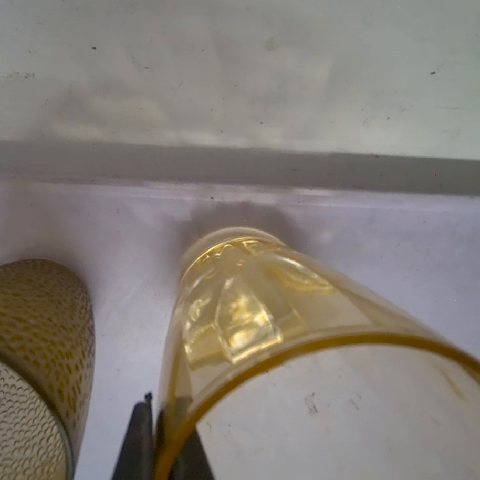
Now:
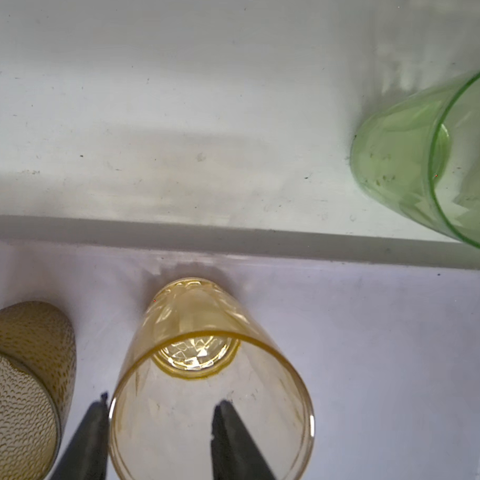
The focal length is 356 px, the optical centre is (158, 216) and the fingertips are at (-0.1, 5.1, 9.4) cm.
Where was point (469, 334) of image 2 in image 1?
out of view
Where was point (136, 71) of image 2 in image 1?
out of view
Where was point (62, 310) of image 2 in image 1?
[73, 270]
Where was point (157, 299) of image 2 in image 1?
[203, 267]
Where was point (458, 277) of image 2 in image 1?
out of view
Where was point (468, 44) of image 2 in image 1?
out of view
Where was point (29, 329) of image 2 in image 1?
[22, 299]
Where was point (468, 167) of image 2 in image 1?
out of view
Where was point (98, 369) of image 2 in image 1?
[124, 348]
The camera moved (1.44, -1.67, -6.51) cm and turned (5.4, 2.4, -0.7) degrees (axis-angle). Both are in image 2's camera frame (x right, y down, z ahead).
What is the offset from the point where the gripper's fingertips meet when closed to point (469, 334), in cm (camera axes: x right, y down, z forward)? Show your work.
In image 1: out of view, so can't triangulate
Depth ≈ 22.9 cm
Right of the camera ≈ 20.1 cm
Down from the camera ≈ 7.1 cm
From the fingertips = (right, down, depth) - fingertips = (20.1, 7.1, 22.9) - (-0.1, 5.1, 9.4) = (20.2, 2.0, 13.5) cm
Between the fingers? no
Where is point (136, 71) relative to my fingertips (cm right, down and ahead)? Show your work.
In image 1: out of view, so can't triangulate
Depth ≈ 20.8 cm
Right of the camera ≈ -1.3 cm
Down from the camera ≈ -7.9 cm
From the fingertips = (right, down, depth) - fingertips = (-1.3, -7.9, 20.8) - (-0.1, 5.1, 9.4) = (-1.2, -13.0, 11.4) cm
Between the fingers? no
